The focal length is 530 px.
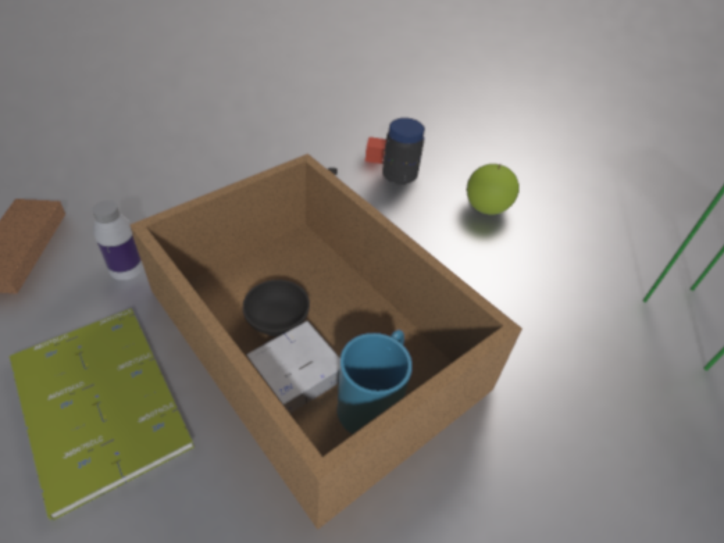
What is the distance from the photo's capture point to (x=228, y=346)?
0.51m

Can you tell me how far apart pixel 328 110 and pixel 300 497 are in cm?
76.6

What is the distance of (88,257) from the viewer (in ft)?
2.42

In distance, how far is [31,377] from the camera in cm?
58.8

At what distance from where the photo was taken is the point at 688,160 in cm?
101.0

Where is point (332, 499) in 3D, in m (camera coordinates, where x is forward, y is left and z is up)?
(0.484, 0.027, -0.208)

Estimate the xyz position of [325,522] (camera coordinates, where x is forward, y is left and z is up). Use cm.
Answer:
(51.8, 3.5, -24.6)

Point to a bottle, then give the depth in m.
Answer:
(116, 240), 0.663 m

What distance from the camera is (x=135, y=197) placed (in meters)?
0.83

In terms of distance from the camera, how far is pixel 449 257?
78.8cm

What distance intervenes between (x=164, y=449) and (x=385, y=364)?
24.9 centimetres

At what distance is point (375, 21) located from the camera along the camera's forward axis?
137.3 centimetres

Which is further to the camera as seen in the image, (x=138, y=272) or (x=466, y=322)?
(x=138, y=272)

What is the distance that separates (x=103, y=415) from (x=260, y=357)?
178 millimetres

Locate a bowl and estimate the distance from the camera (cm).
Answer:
(275,307), 69.1 cm

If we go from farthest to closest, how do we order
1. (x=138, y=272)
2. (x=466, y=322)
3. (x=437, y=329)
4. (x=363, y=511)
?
(x=138, y=272) → (x=437, y=329) → (x=466, y=322) → (x=363, y=511)

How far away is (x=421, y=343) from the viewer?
2.208 ft

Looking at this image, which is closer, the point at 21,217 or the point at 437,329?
the point at 437,329

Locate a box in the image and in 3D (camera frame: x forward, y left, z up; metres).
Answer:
[296,367], at (0.601, 0.074, -0.109)

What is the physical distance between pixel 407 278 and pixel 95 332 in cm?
38.9
